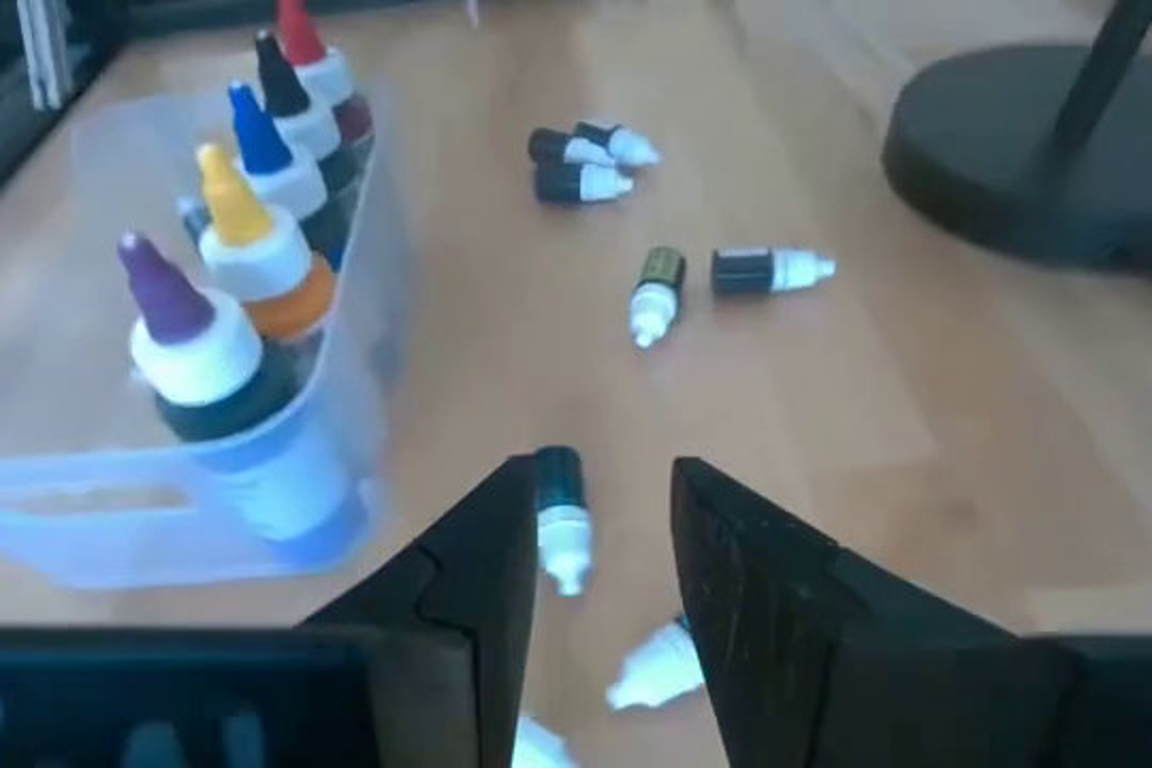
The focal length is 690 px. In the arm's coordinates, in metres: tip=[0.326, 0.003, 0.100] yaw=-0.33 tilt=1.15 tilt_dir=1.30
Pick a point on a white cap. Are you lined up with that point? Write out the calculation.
White cap: at (562, 521)
Where the gripper would land, going straight down: (632, 738)
Gap right in the image ≈ -0.017 m
Gap up in the image ≈ 0.058 m
Image right, in the arm's axes = (cos(yaw), sin(yaw)) = (cos(-0.33), sin(-0.33)) = (0.946, -0.324)
Image up, in the arm's axes = (-sin(yaw), cos(yaw)) = (0.324, 0.946)
Move = gap right · image right + gap up · image up = -0.017 · (0.946, -0.324) + 0.058 · (0.324, 0.946) = (0.003, 0.060) m
Target = tip + move = (0.326, 0.003) + (0.003, 0.060) = (0.329, 0.063) m
Distance to move = √(0.003² + 0.060²) = 0.060 m
Lined up (within 0.02 m)? 0.060 ≥ 0.02, so no
